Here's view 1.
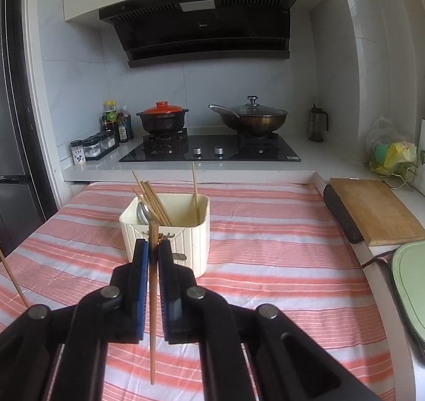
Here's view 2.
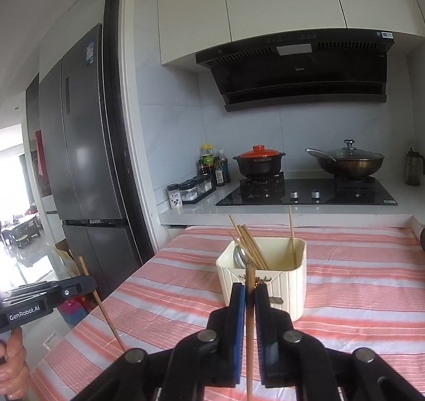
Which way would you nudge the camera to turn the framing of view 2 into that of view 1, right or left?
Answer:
right
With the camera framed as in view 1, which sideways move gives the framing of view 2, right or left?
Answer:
left
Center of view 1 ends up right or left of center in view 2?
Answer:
right
